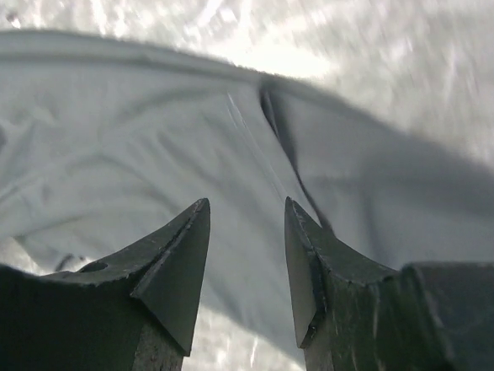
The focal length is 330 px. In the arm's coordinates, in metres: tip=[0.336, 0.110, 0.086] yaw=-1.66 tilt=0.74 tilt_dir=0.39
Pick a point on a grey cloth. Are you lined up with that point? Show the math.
Grey cloth: pixel (108, 134)
Going straight down, the gripper lands at: (295, 170)
Gap right in the picture: about -0.154 m
Gap up in the picture: about 0.016 m
Picture right, in the arm's axes = (cos(yaw), sin(yaw)) = (cos(-1.66), sin(-1.66)) = (-0.089, -0.996)
Picture up, in the arm's axes = (-sin(yaw), cos(yaw)) = (0.996, -0.089)
Move = gap right * picture right + gap up * picture up = -0.154 * (-0.089, -0.996) + 0.016 * (0.996, -0.089) = (0.030, 0.152) m
Goal = tip + move = (0.336, 0.110) + (0.030, 0.152) = (0.366, 0.262) m
Length of the move = sqrt(0.030^2 + 0.152^2) = 0.155 m
Lined up (within 0.02 m)? 0.155 >= 0.02, so no
